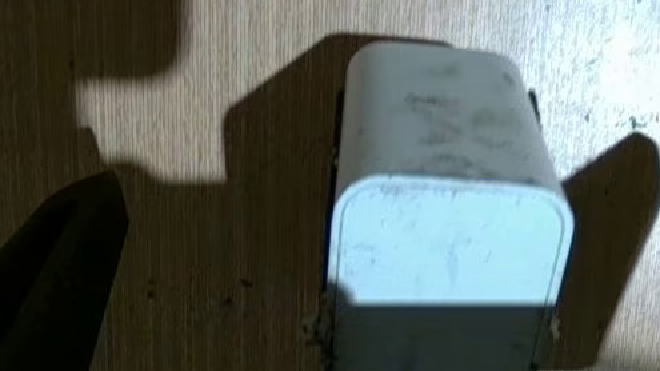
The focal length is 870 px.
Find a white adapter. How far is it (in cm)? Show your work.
Position in the image: (450, 283)
Opposite edges: (327, 269), (558, 297)
Size in the image = √((558 - 327)² + (297 - 269)²) = 233 px
Real size ≈ 2.8 cm
Depth = focal length × real size / size in the image = 870 × 2.8 / 233 = 10.5 cm
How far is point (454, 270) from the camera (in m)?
0.102
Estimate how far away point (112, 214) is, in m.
0.113
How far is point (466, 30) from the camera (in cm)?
14.9
